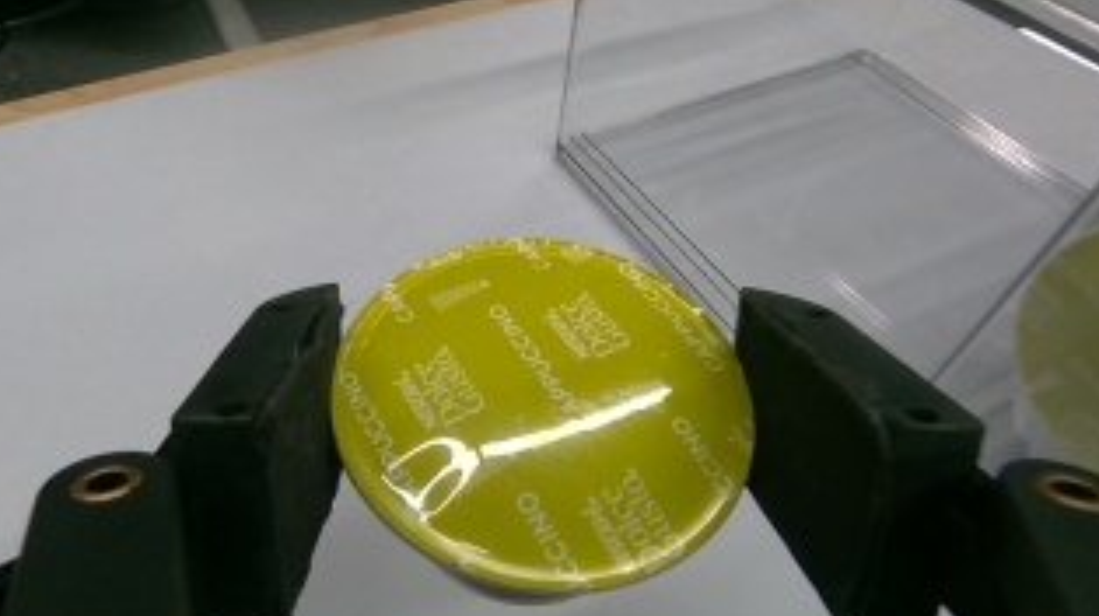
Tell me how wide the yellow-lidded coffee capsule @ (540, 397) is. Reply in plain English. Approximately 0.052 metres.
So how far away from us is the yellow-lidded coffee capsule @ (540, 397) in this picture? Reply in plain English. It's 0.096 metres away.
